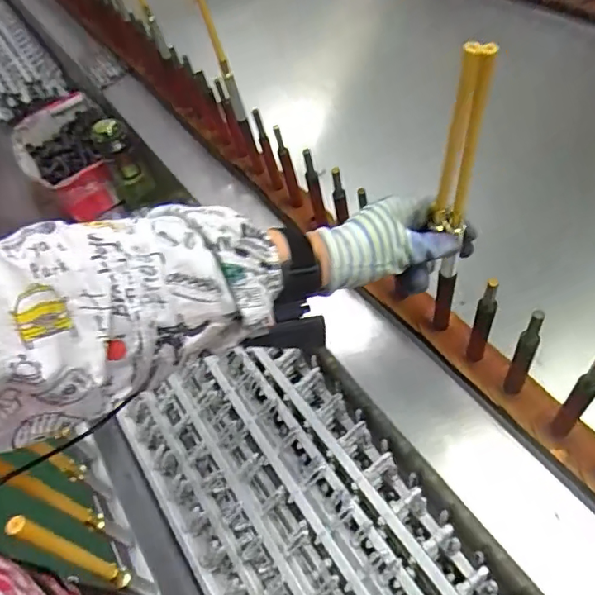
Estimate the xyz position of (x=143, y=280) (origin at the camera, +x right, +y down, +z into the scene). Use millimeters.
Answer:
(-96, -11, 315)

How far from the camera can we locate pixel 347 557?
1.772 ft

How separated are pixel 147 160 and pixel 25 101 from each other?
63.2cm

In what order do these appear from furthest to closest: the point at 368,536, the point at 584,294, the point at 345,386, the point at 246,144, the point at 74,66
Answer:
1. the point at 74,66
2. the point at 584,294
3. the point at 246,144
4. the point at 345,386
5. the point at 368,536

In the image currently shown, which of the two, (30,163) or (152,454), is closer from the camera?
(152,454)

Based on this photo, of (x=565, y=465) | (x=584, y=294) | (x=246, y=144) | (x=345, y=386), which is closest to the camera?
(x=565, y=465)

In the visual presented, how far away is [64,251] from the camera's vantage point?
0.295 meters

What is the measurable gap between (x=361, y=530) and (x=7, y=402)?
1.352 ft

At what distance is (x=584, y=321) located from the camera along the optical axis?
41.35 inches

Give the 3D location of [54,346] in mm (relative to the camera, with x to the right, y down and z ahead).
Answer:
(-132, 27, 275)

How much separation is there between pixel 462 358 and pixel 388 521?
0.188 meters

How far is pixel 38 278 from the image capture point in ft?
0.914

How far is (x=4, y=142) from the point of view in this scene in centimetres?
134.7

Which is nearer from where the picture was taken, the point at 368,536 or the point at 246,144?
the point at 368,536

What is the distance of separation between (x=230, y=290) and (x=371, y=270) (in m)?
0.125

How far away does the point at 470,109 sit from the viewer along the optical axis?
13.29 inches

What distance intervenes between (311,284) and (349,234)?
50 mm

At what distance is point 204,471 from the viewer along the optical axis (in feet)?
2.218

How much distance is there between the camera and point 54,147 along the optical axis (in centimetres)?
122.0

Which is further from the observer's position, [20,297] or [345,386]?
[345,386]

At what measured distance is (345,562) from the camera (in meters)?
0.535

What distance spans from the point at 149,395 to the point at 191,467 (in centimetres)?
13.4

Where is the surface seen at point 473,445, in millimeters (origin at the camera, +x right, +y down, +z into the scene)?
(381, 320, 1100)
